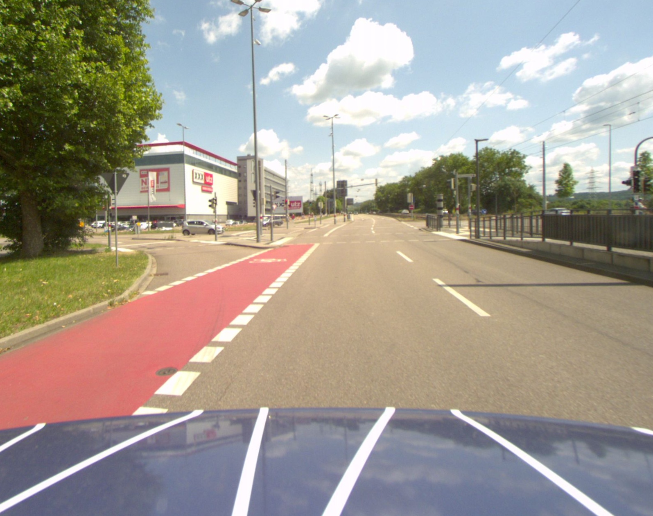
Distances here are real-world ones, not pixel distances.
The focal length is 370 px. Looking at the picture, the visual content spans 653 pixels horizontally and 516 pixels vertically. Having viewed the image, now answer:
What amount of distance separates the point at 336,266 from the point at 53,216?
11.7 meters

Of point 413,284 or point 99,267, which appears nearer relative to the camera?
point 413,284

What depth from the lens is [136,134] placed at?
14.5m

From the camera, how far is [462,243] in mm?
17853

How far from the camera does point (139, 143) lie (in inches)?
598

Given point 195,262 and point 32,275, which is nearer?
point 32,275

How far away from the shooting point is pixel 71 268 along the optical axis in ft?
35.4

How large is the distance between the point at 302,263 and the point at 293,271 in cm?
164

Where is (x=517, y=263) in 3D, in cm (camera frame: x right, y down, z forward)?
(522, 8, 1168)

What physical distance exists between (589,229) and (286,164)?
63000 millimetres

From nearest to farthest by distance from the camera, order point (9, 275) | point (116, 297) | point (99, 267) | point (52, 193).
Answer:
point (116, 297) < point (9, 275) < point (99, 267) < point (52, 193)

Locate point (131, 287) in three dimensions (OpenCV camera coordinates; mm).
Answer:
(-4584, 705, 8148)

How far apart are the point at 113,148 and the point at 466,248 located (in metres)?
14.8

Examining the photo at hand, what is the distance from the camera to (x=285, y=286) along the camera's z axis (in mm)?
8774

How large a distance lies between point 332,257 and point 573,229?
7.09 meters

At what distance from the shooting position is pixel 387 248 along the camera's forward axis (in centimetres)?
1692

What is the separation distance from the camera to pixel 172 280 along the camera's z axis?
32.4 feet

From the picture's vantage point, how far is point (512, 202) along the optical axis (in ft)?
263

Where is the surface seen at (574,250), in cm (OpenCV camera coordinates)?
(631, -27, 1105)

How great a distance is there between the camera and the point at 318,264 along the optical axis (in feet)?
40.3

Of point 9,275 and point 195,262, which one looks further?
point 195,262

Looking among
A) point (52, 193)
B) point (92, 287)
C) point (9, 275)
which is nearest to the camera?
point (92, 287)

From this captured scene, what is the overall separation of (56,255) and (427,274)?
1422cm
